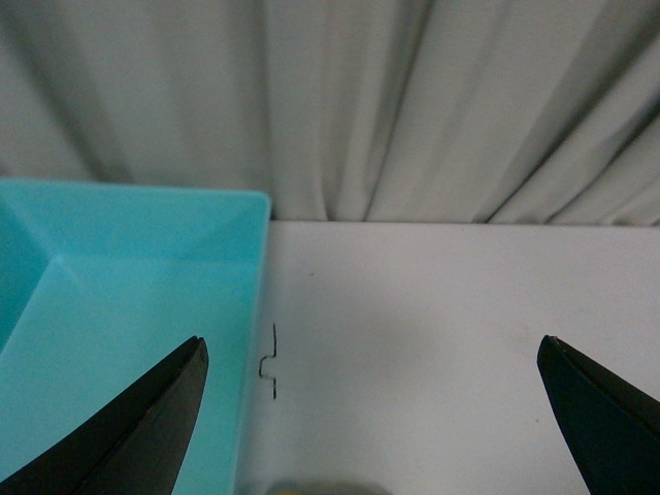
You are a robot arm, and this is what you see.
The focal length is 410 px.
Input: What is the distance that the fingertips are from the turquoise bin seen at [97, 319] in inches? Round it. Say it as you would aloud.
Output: fifteen inches
